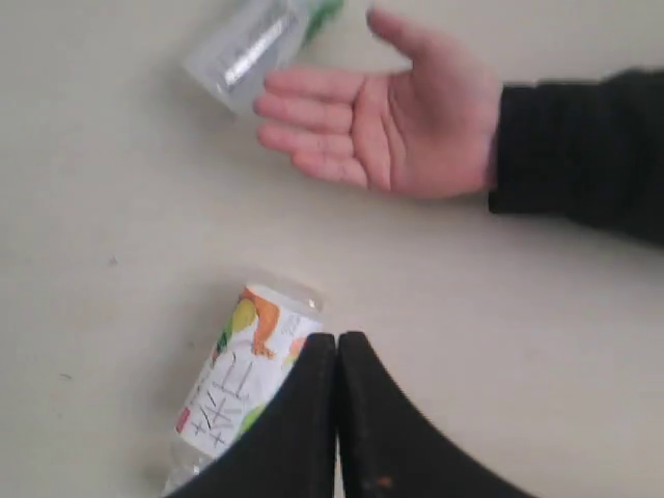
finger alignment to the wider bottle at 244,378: 2.2 inches to the left, 5.4 inches down
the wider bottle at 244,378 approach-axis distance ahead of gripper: 7.2 inches
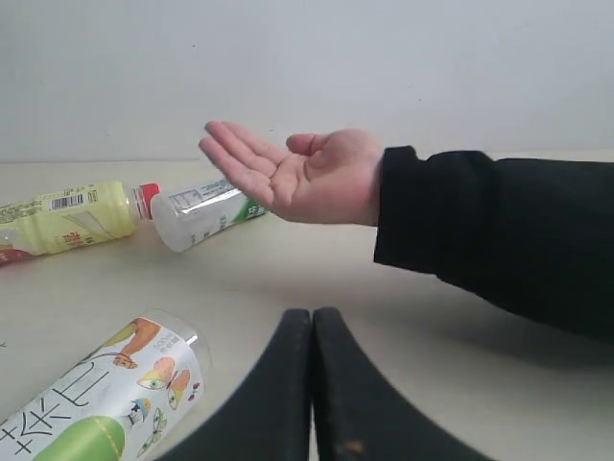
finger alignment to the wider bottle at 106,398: 4.5 inches to the left, 4.8 inches down
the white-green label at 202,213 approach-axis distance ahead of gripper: 14.0 inches
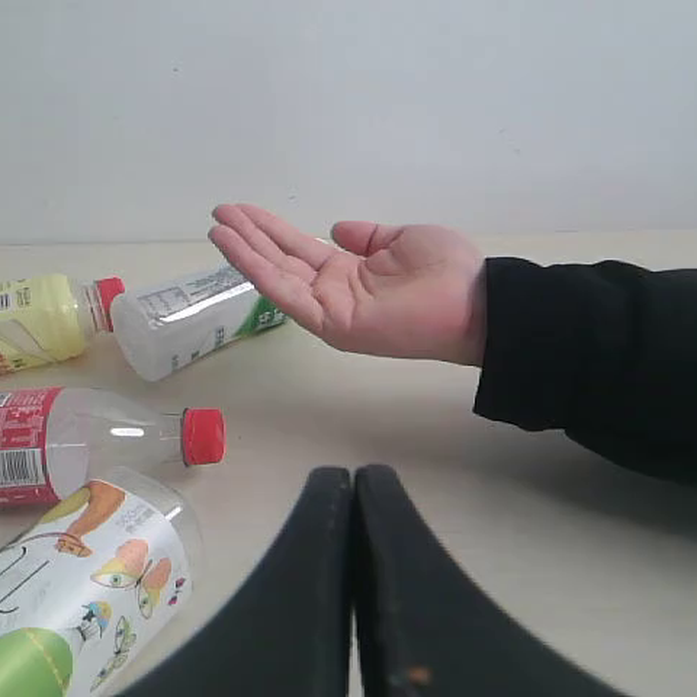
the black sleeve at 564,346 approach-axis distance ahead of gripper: 7.5 inches
